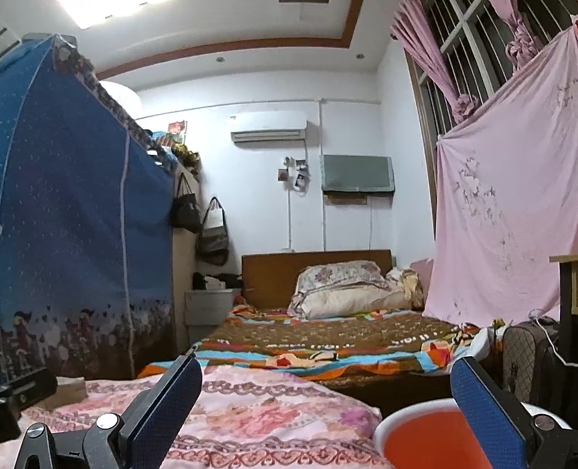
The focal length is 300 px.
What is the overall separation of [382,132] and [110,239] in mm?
2822

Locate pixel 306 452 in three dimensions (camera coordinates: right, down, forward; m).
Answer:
(0.011, 0.190, 0.212)

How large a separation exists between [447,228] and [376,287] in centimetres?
73.3

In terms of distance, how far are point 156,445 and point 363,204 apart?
297.2 centimetres

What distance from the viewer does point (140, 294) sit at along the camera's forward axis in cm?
147.9

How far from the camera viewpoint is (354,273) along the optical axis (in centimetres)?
228.8

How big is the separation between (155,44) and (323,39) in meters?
1.851

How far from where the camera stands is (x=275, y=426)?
290 mm

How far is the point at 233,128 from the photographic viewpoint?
2.892 m

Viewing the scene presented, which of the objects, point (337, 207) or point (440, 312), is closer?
point (440, 312)

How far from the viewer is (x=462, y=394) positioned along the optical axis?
0.284 feet

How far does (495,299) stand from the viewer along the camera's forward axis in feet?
3.914

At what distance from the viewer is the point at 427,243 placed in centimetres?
209.5

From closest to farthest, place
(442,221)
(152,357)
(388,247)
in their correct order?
1. (152,357)
2. (442,221)
3. (388,247)

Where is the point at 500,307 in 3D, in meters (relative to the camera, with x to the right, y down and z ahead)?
(1.009, 0.325, 1.142)

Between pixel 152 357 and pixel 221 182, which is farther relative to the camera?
pixel 221 182

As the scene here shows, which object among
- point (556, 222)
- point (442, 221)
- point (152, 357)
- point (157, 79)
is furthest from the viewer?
point (157, 79)

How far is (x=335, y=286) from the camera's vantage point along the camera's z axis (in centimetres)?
224.8

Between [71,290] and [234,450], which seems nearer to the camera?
[234,450]

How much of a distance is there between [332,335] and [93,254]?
3.935ft

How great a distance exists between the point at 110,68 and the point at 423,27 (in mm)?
3385

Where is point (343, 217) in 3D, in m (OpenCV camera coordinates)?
(0.524, -0.165, 2.892)

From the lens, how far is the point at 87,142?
105.2cm
